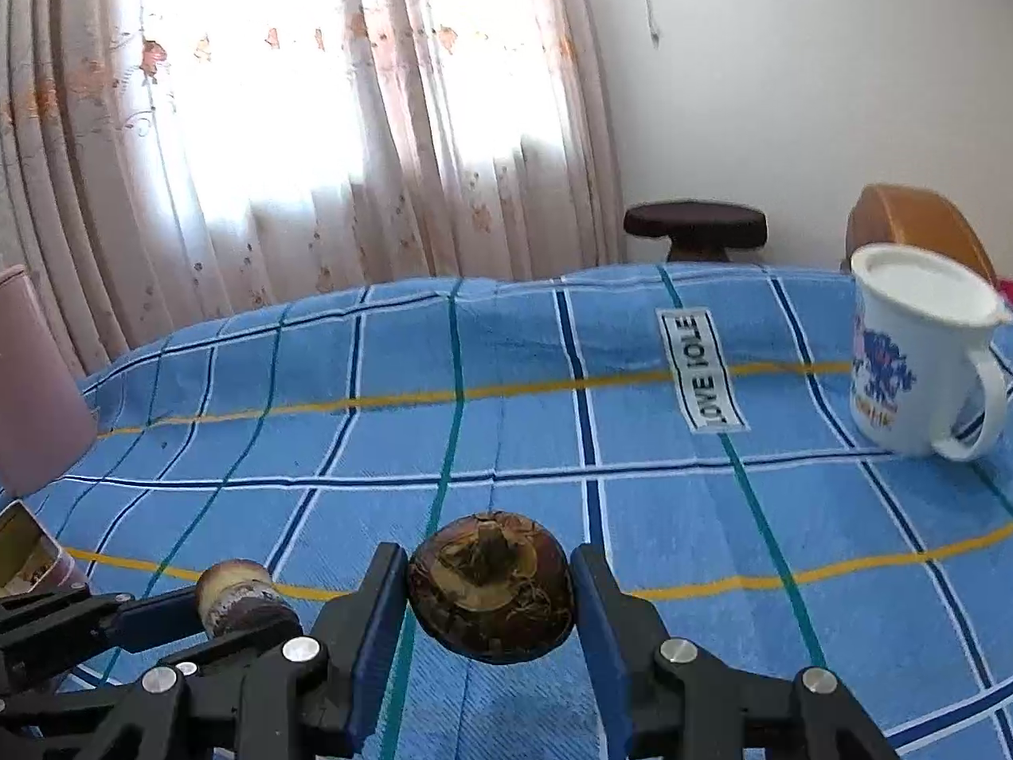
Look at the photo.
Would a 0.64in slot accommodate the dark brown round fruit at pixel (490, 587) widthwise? no
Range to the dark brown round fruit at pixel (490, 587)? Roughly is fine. The dark brown round fruit at pixel (490, 587) sits about 4in away.
